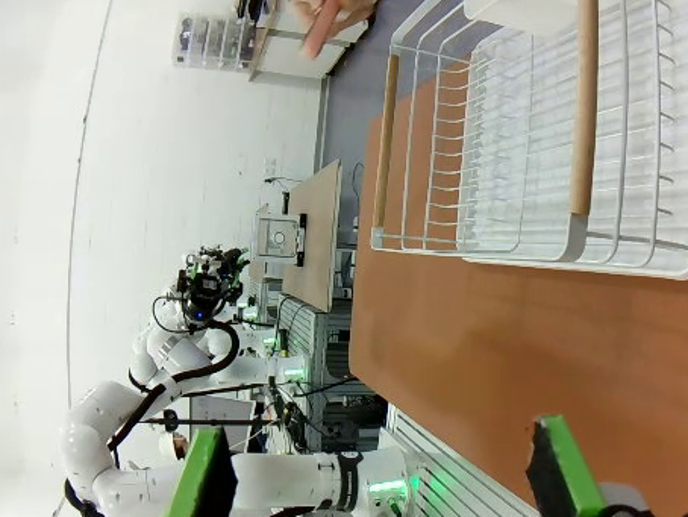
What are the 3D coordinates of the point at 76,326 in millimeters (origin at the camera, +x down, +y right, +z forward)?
(667, -2814, 5248)

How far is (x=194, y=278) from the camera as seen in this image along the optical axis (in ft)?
4.114

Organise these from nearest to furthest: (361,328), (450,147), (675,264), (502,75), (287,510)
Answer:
1. (675,264)
2. (502,75)
3. (450,147)
4. (287,510)
5. (361,328)

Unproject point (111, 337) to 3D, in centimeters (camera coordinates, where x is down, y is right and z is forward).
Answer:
(79.0, -246.1, 538.1)

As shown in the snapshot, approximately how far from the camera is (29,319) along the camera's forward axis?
504.6 cm

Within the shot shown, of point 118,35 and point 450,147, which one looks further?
point 118,35

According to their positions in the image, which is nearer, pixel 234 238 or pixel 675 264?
pixel 675 264

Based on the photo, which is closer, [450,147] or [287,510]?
[450,147]

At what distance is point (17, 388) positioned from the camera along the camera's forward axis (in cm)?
498.2

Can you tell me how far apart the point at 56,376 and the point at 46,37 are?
3.584 metres

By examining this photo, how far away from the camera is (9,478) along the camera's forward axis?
4.906m

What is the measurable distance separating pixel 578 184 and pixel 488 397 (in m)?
0.415

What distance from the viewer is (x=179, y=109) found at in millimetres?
5510

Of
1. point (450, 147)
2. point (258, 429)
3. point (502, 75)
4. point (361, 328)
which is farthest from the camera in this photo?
point (258, 429)

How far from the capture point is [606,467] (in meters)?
0.449

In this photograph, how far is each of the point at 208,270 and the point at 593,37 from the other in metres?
1.118

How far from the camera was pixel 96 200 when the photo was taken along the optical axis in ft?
17.299

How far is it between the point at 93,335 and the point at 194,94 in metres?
2.739

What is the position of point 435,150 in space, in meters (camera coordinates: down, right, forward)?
(-0.180, 0.150, 0.891)

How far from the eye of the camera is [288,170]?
5947mm

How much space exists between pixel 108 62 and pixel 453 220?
5530 millimetres

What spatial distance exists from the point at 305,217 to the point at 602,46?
224.8cm

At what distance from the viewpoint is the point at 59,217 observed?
16.844 feet
